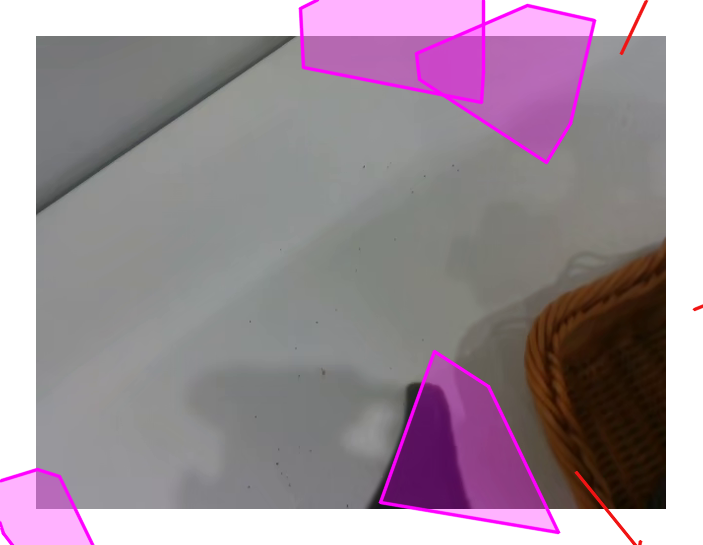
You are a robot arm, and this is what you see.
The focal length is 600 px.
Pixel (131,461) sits 34.2 cm from the camera.
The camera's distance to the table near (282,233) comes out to 38.2 cm.
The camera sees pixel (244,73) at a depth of 41.1 cm.
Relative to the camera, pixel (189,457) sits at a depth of 34.4 cm.
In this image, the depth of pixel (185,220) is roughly 38.1 cm.
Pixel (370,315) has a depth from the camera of 37.0 cm.
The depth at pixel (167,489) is 33.9 cm.
